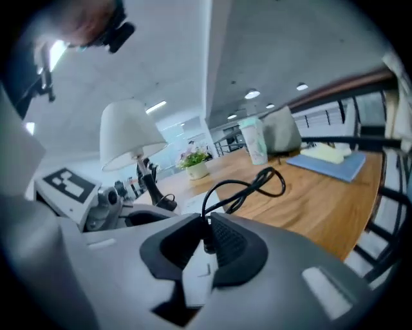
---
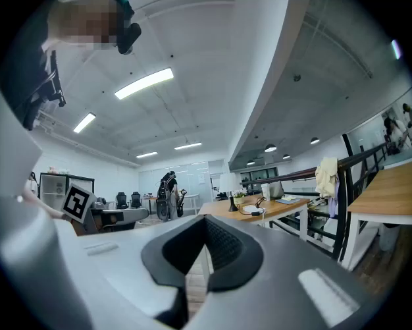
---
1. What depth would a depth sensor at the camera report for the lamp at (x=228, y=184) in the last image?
About 0.865 m from the camera.
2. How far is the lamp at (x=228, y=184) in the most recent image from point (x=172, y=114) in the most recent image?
Close to 3.463 m.
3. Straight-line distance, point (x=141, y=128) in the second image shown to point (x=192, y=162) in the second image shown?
Roughly 2.882 m in a straight line.
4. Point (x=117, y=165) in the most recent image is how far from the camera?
Estimated at 4.251 m.
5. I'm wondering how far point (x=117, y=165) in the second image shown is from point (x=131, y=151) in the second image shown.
Around 1.073 m, point to point.
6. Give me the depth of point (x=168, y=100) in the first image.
Roughly 3.305 m from the viewpoint.
